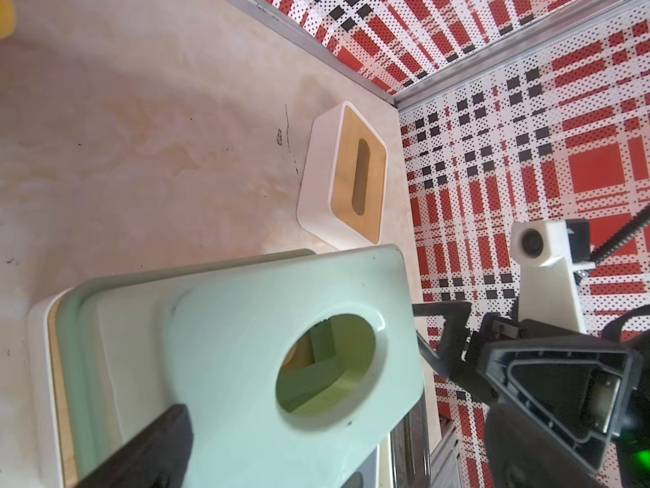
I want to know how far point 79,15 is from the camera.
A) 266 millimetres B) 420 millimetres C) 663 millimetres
A
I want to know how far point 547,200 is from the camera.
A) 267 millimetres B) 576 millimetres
B
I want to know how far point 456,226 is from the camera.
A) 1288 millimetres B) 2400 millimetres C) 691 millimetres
C
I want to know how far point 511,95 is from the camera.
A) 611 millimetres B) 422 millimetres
A
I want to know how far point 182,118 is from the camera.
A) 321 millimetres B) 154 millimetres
A
